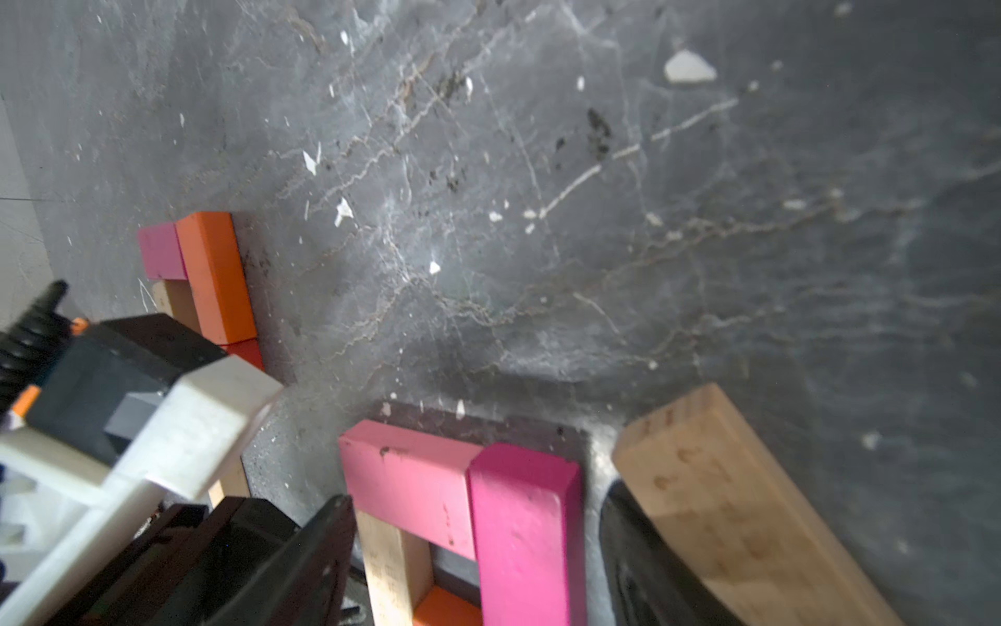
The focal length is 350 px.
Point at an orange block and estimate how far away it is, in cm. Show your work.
Location: (206, 236)
Edges: (190, 283), (242, 271)
Span in pixels = √((242 − 190)² + (283 − 271)²) = 53 px
Actual span ≈ 2.7 cm
Depth = focal length × actual span / span in pixels = 350 × 2.7 / 53 = 17.8 cm
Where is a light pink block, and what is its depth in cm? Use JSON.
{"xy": [404, 468], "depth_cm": 11.6}
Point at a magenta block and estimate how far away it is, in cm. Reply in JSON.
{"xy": [158, 238], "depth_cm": 19.3}
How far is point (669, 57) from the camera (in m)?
0.07
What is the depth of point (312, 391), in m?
0.17
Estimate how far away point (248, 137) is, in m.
0.15
